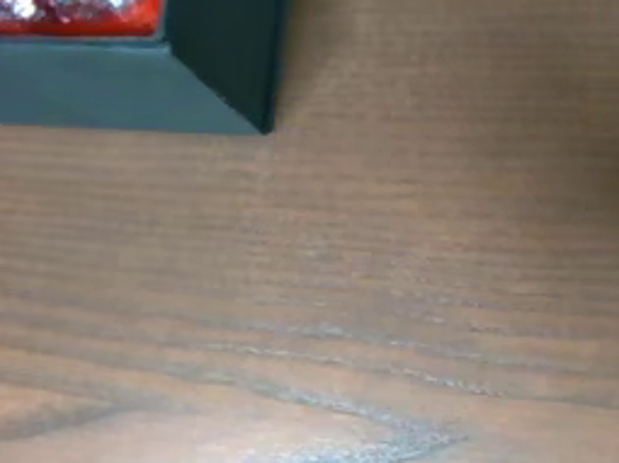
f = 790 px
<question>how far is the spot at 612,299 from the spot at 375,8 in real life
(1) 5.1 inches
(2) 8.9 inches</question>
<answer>(1)</answer>
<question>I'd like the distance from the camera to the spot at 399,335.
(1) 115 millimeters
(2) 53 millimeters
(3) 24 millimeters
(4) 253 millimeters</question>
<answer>(4)</answer>
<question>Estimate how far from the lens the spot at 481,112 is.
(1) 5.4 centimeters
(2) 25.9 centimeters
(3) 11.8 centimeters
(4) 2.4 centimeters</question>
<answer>(2)</answer>
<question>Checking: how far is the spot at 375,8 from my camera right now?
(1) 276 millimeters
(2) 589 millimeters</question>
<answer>(1)</answer>
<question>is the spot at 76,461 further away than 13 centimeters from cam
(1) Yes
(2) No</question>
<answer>(1)</answer>
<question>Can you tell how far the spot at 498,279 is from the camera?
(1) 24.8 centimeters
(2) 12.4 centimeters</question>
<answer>(1)</answer>
